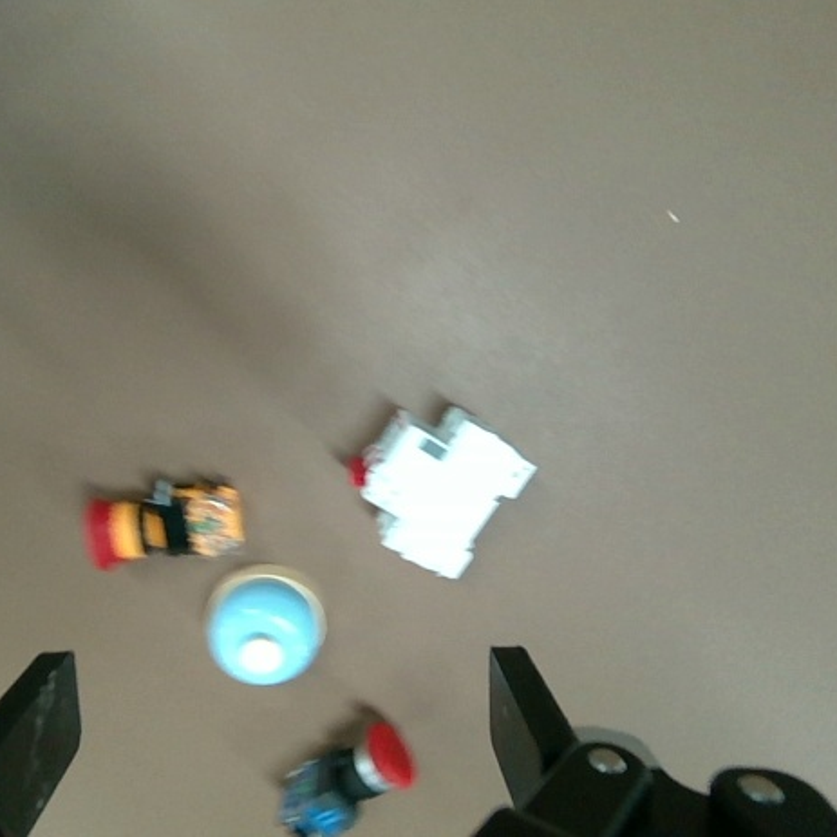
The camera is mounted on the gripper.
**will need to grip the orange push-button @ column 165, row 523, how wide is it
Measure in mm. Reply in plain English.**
The true width of the orange push-button @ column 165, row 523 is 40 millimetres.

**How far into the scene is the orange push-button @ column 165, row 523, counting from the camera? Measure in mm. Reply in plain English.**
The distance from the camera to the orange push-button @ column 165, row 523 is 359 millimetres.

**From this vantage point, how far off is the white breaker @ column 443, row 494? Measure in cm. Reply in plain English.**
The z-distance from the camera to the white breaker @ column 443, row 494 is 35.1 centimetres.

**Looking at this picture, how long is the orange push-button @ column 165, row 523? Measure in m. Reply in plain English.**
At its longest, the orange push-button @ column 165, row 523 measures roughly 0.082 metres.

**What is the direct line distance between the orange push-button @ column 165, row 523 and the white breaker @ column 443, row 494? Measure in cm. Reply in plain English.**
Between the orange push-button @ column 165, row 523 and the white breaker @ column 443, row 494, the distance is 14.2 centimetres.

